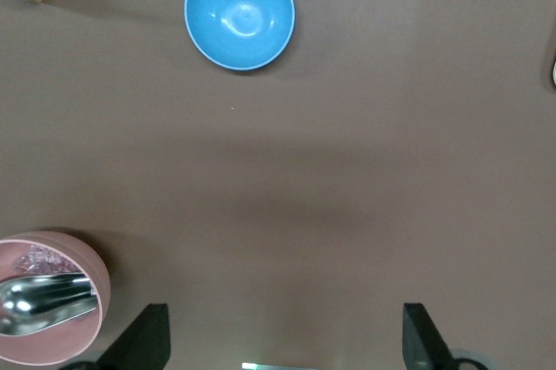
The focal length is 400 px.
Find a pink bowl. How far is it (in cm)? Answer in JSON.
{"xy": [54, 346], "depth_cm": 57.0}
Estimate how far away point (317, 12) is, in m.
0.53
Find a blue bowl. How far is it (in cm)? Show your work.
Location: (240, 10)
Endpoints: (185, 12), (294, 12)
Apparent span = 294 - 185 = 109 px
Physical span: about 13.3 cm
Depth = focal length * physical span / apparent span = 400 * 13.3 / 109 = 48.8 cm
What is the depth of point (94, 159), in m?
0.57
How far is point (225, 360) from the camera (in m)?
0.67
